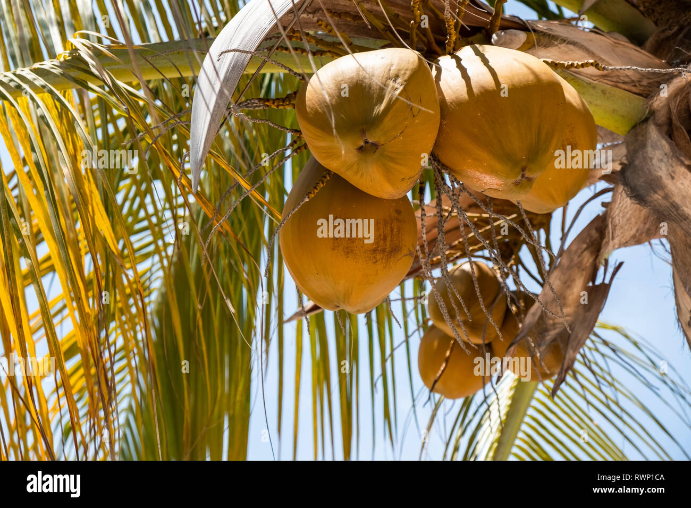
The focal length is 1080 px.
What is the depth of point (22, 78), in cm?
178.4
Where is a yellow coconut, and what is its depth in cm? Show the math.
Position in the image: (346, 243)
Edges: (292, 188), (393, 288)
Size in pixels = sqrt((393 - 292)^2 + (288 - 188)^2) = 142 px
True size ≈ 20.0 cm
Depth = focal length * true size / size in pixels = 1080 * 20.0 / 142 = 152.1 cm
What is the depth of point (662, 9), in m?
2.083
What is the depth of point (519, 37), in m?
1.743
